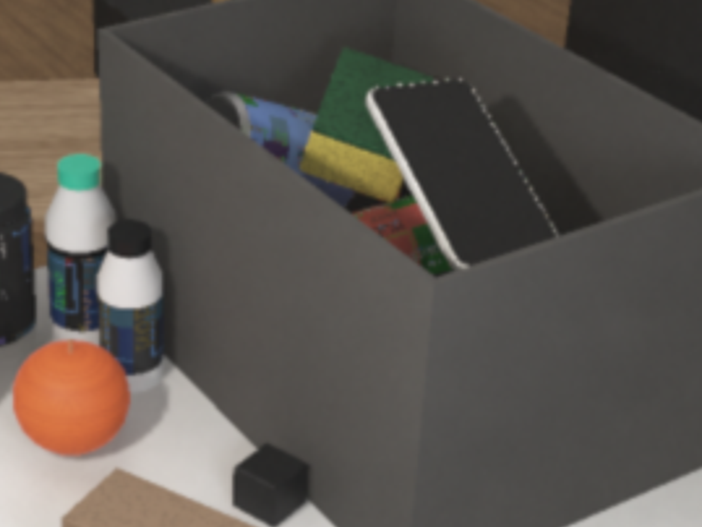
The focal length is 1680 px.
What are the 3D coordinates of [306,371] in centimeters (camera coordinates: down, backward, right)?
(6.6, -103.3, -2.7)

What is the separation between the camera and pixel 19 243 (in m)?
1.163

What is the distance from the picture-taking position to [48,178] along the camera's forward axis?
2.274 metres

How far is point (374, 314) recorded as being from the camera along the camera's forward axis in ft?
3.113

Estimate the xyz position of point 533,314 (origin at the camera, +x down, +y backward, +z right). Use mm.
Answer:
(28, -952, 101)

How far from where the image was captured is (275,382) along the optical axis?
107.1 centimetres

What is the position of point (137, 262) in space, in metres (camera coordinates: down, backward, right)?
(-0.001, -1.117, -0.143)

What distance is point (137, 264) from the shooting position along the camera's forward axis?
1117 millimetres

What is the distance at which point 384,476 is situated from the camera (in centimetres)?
98.8

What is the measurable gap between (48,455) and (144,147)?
0.218 meters

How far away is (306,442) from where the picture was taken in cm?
105.7

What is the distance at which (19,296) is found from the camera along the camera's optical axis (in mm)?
1183

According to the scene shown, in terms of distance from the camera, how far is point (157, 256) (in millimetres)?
1168
